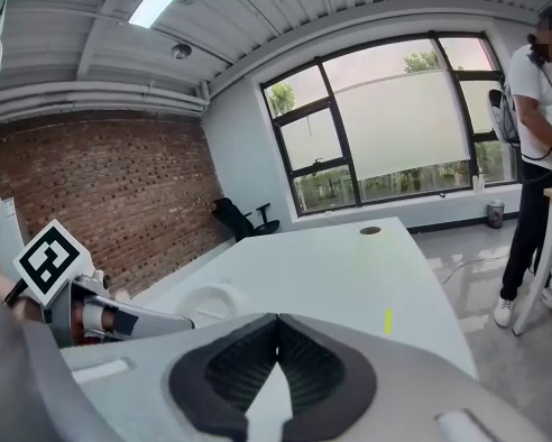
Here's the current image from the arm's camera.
The distance between the lens and point (330, 146) is 7 ft.
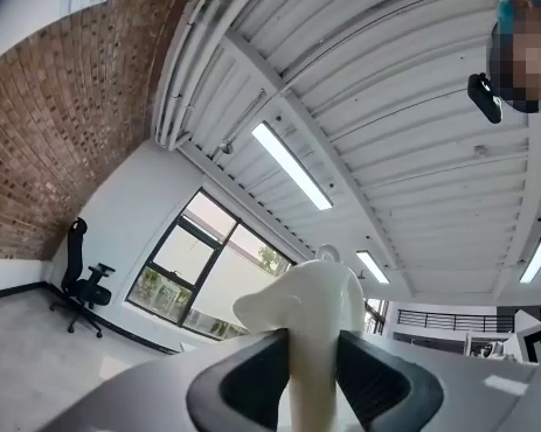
The distance between the lens and point (393, 329) is 20 ft.
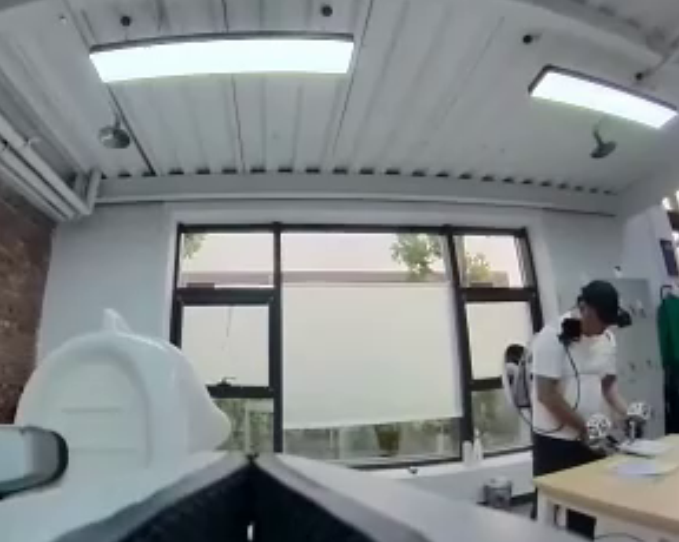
The distance between the lens and point (43, 309) is 7 ft.
